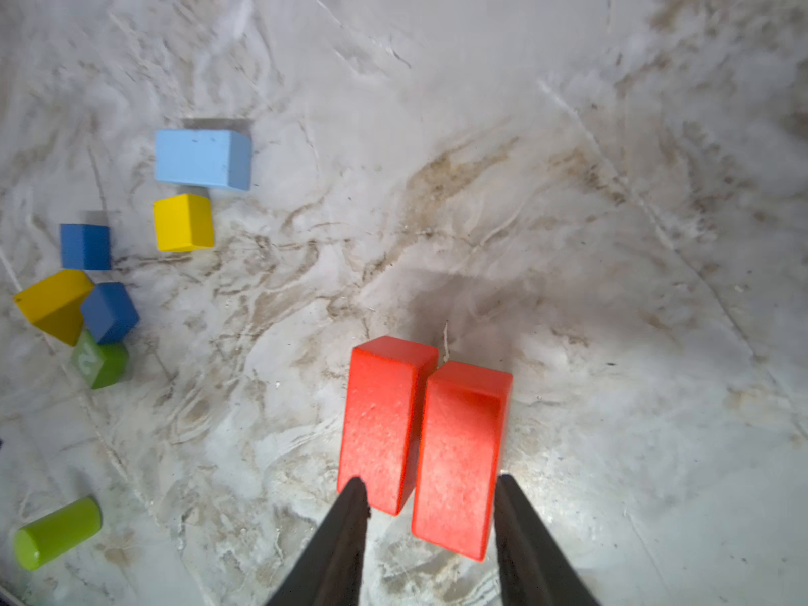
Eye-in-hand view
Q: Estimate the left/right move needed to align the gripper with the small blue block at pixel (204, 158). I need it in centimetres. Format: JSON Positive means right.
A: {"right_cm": -12.9}
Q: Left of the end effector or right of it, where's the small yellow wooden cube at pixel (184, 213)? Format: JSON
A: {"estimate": "left"}
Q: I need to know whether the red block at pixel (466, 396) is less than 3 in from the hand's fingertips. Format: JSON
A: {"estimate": true}
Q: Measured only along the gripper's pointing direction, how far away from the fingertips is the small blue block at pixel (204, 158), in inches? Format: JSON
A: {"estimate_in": 5.9}
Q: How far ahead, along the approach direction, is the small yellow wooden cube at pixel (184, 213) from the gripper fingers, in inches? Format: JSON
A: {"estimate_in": 5.7}
